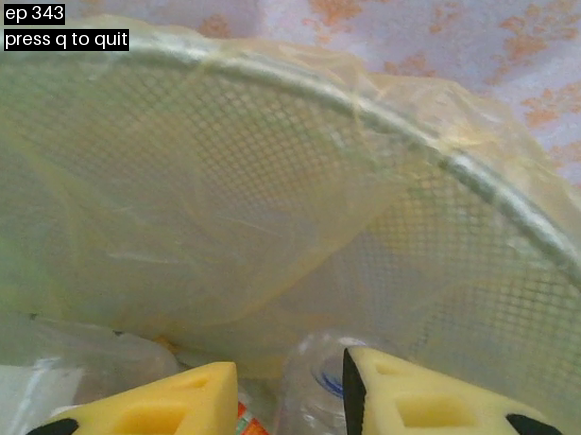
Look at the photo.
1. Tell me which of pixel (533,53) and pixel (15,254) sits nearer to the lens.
Pixel (15,254).
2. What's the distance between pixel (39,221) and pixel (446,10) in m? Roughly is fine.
0.26 meters.
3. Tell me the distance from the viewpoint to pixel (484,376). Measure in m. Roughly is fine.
0.14 meters.
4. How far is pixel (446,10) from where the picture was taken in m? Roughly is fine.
0.26 meters.
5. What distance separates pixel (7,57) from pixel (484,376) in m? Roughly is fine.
0.17 meters.
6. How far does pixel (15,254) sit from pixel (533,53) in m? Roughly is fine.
0.34 meters.
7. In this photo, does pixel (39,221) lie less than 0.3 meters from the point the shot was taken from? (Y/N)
Y.
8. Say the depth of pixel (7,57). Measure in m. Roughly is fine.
0.09 meters.
